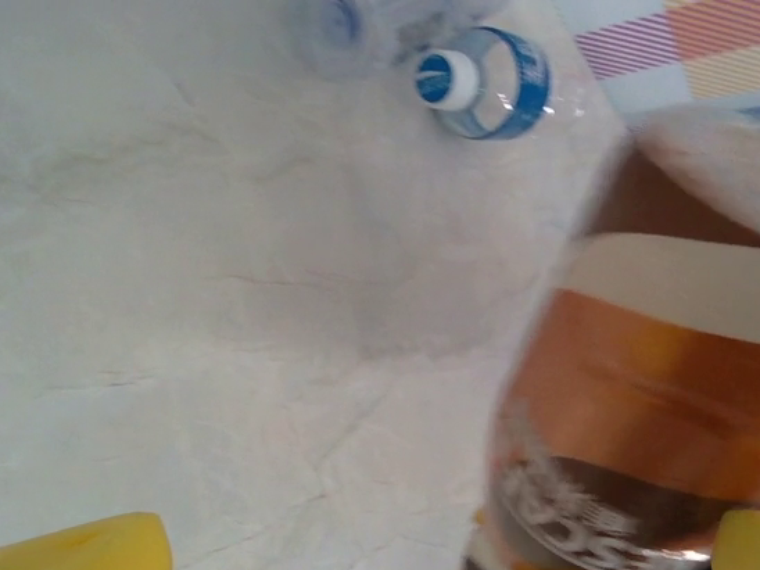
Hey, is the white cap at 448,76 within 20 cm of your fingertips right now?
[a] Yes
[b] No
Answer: [b]
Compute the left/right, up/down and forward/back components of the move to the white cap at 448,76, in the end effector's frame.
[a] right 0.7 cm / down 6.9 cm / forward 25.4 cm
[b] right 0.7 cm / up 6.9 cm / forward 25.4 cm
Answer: [b]
